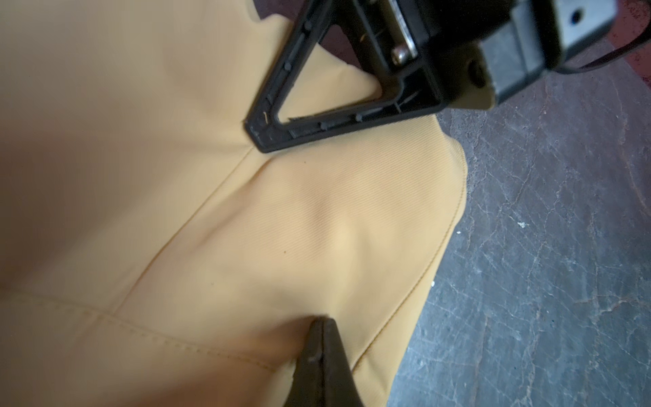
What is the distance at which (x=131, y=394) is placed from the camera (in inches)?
2.73

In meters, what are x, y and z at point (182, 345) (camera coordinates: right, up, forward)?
(-0.047, -0.045, 0.077)

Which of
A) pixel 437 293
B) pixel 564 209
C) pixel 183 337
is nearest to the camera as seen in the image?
pixel 183 337

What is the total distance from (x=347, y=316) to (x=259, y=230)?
5.0cm

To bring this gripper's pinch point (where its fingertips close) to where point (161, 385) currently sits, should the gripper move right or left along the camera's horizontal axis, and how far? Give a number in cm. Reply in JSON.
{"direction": "left", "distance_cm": 5.1}

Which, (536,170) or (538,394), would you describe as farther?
(536,170)

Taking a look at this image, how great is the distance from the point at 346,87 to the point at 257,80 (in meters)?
0.041

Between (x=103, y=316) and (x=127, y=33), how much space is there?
0.329 feet

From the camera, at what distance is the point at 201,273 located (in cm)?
8.1

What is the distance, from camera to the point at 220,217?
0.088 m

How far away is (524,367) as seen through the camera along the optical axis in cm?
13.6

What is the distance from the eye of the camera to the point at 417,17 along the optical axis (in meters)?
0.077

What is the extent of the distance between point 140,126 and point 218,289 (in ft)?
0.216

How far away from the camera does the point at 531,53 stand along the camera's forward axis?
0.067 m

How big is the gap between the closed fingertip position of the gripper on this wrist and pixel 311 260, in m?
0.029

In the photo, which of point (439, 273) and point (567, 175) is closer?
point (439, 273)

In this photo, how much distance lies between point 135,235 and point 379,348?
0.337 ft

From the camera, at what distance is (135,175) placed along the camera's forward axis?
8.3cm

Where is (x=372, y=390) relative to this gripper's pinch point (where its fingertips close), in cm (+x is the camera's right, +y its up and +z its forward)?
(2.1, -2.3, 0.0)

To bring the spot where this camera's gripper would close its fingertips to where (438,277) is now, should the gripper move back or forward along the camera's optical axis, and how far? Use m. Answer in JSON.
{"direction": "forward", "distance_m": 0.038}

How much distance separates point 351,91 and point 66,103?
0.111m

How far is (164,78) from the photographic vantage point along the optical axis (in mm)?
94

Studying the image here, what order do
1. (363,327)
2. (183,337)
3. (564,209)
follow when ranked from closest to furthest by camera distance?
(183,337) < (363,327) < (564,209)

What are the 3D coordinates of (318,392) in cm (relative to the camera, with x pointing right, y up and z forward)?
(-0.1, -4.9, 6.2)

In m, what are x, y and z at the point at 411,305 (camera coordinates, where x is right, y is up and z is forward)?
(0.042, -0.046, 0.107)

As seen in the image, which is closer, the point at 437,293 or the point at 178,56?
the point at 178,56

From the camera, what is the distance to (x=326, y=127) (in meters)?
0.095
